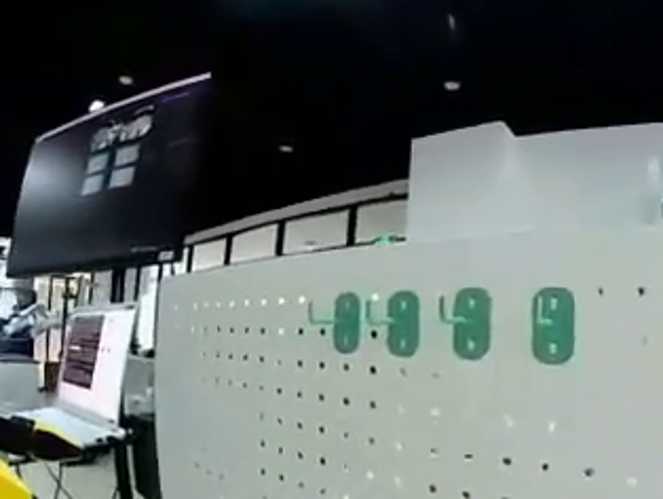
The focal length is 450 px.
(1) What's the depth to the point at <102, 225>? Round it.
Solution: 79 cm
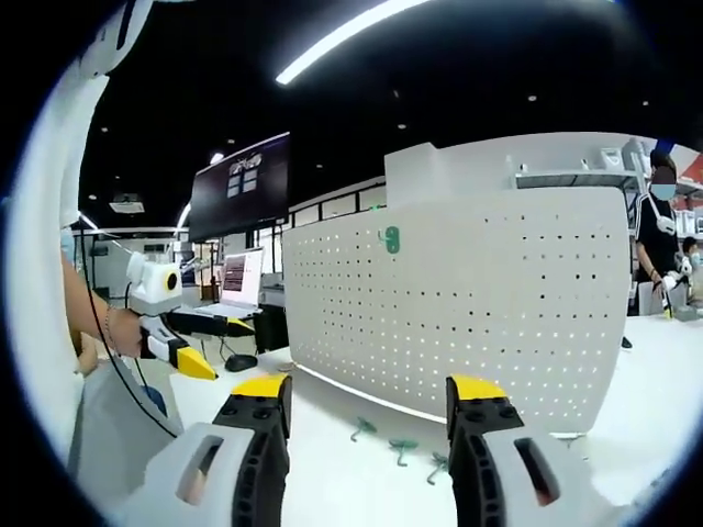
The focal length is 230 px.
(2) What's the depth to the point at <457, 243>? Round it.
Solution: 31 cm
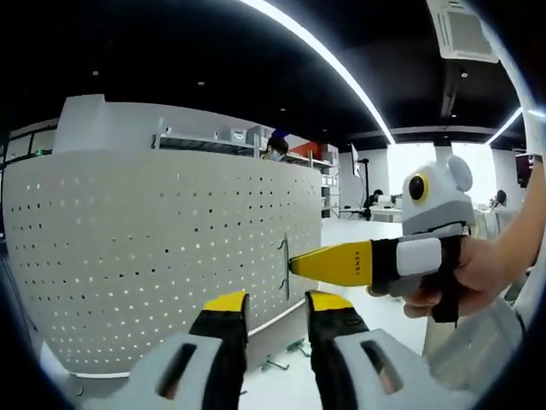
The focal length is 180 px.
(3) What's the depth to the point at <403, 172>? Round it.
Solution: 430 cm
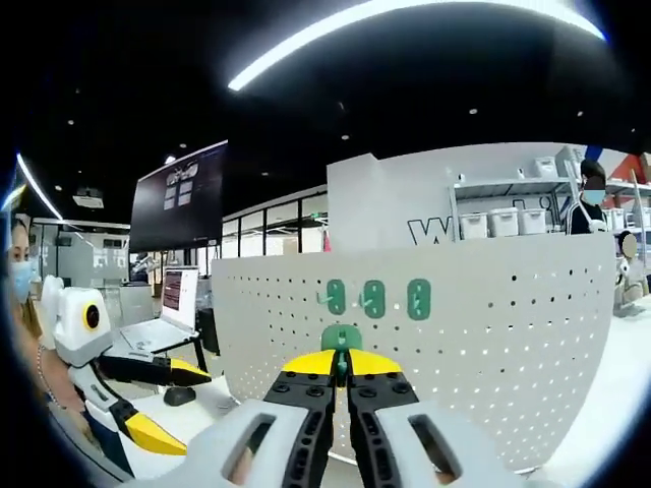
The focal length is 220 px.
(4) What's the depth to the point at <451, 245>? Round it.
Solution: 20 cm
